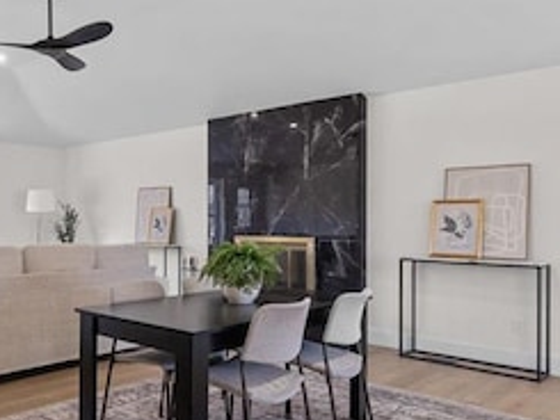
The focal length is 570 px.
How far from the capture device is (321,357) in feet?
10.0

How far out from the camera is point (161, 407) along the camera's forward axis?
3322mm

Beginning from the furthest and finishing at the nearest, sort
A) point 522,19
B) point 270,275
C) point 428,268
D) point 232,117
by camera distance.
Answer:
1. point 232,117
2. point 428,268
3. point 522,19
4. point 270,275

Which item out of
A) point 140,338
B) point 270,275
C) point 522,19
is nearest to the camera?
point 140,338

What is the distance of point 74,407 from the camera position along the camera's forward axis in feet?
10.8

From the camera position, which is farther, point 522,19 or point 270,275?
point 522,19

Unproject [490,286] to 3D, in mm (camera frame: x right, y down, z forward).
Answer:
(1617, 636, 5106)

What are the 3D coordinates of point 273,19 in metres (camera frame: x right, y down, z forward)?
(-0.11, -1.52, 4.67)

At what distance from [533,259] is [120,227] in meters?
5.11

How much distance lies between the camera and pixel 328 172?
580 cm

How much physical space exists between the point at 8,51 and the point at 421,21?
3835 millimetres

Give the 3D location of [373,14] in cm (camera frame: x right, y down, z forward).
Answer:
(62, -144, 450)

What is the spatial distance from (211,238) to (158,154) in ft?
5.00

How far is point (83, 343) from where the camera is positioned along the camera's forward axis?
8.66 feet

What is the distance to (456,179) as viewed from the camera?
17.1 ft

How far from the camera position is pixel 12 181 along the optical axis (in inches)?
307

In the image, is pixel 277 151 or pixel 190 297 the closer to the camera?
pixel 190 297

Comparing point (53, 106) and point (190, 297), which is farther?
point (53, 106)

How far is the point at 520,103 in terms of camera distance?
503cm

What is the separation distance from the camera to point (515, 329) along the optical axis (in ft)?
16.4

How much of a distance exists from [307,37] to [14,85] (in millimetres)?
3807

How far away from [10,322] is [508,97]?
4.24 meters

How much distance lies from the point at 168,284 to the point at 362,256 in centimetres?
290
